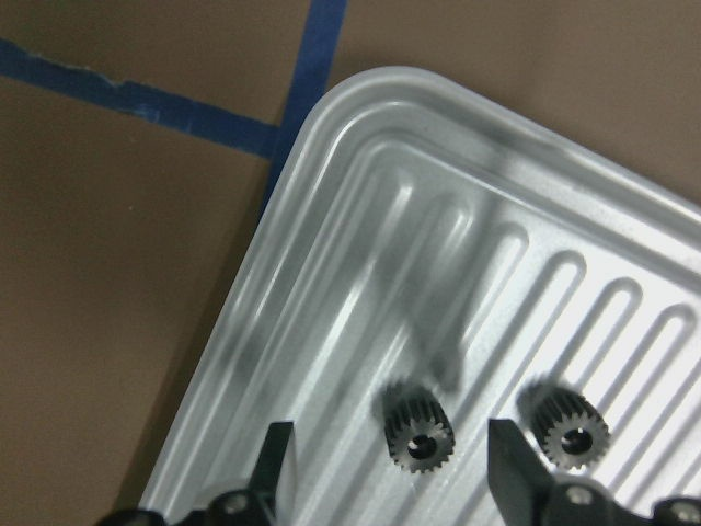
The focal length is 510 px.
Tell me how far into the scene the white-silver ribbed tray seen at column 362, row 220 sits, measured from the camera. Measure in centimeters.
Approximately 15.3 centimeters.
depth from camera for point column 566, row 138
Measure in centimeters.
14.8 centimeters.
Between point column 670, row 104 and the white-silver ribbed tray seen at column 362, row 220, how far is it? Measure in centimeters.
Roughly 9.4 centimeters in a straight line.
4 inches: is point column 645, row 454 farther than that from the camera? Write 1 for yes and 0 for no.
1
